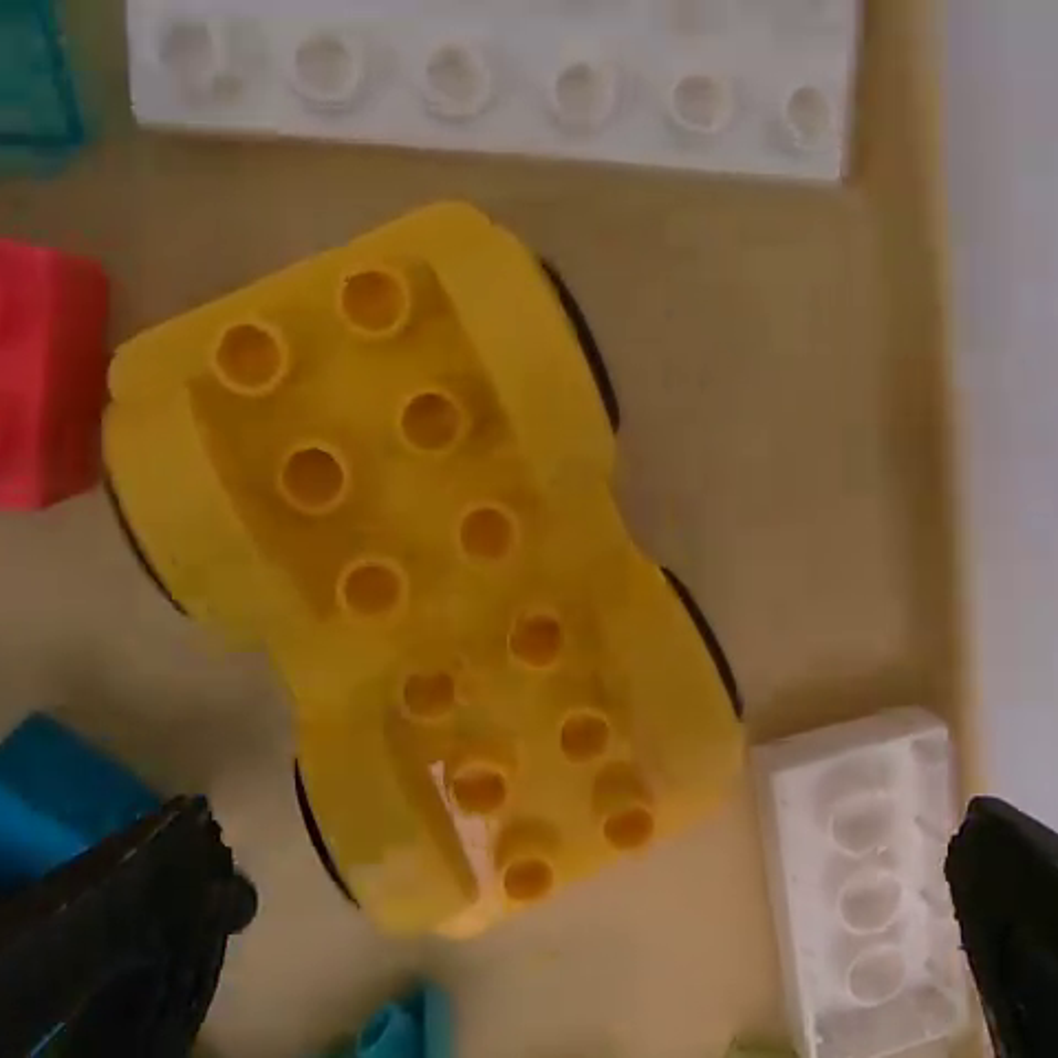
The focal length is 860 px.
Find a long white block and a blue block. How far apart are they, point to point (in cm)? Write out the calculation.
Long white block: pixel (494, 78), depth ≈ 11.5 cm
Blue block: pixel (40, 814), depth ≈ 11.5 cm
Offset in the image plane ≈ 11.7 cm
Depth offset = 11.5 - 11.5 = 0.0 cm
Total distance = √(offset in the image plane² + depth offset²) = √(11.7² + 0.0²) = 11.7 cm
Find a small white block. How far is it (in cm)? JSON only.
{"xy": [867, 880], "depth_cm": 15.2}
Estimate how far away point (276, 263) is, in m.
0.12
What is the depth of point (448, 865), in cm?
11.6
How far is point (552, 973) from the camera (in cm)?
15.6
